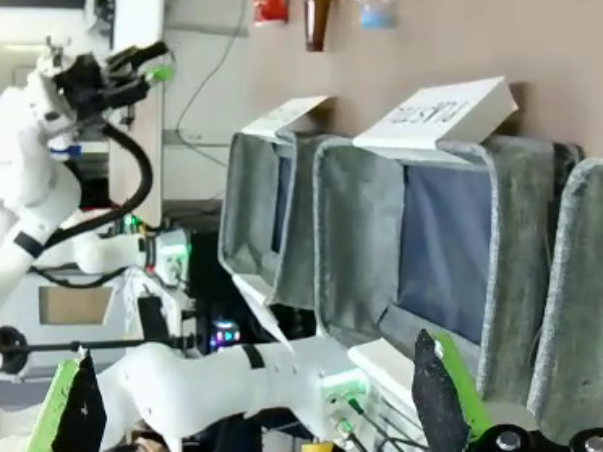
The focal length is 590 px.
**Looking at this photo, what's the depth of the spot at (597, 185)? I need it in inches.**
Its depth is about 13.2 inches.

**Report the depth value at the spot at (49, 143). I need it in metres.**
It's roughly 0.807 metres from the lens.

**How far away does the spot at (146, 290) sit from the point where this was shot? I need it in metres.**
2.219 metres from the camera.

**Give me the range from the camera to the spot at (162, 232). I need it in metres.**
Around 2.039 metres.

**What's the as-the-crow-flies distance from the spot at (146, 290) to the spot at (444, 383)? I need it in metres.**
roughly 2.195 metres

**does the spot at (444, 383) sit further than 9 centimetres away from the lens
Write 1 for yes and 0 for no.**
1

